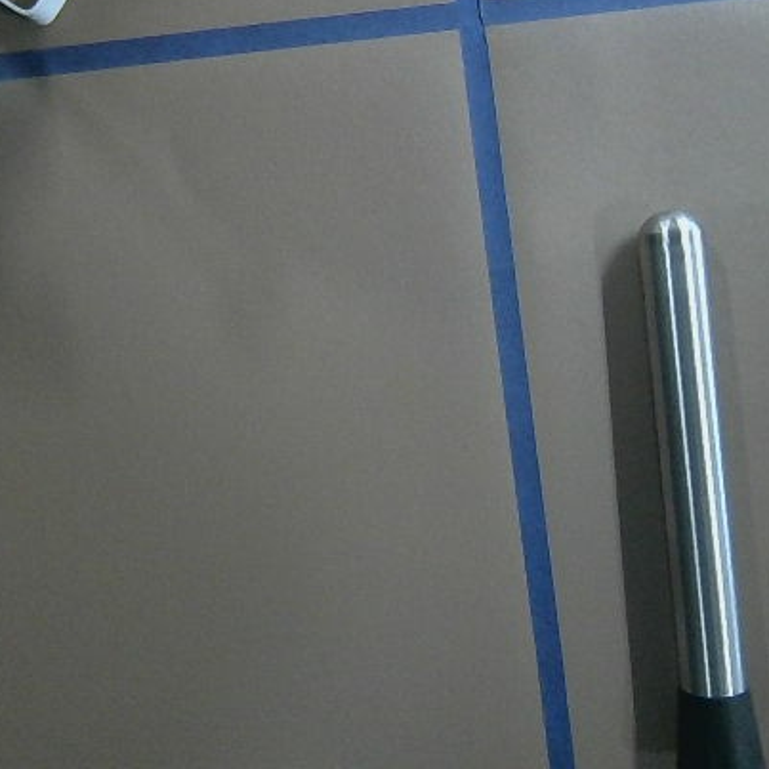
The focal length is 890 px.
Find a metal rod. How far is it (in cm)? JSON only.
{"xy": [670, 239], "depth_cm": 31.6}
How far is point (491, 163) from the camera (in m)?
0.328
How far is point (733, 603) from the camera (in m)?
0.320
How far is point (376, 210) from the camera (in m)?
0.326
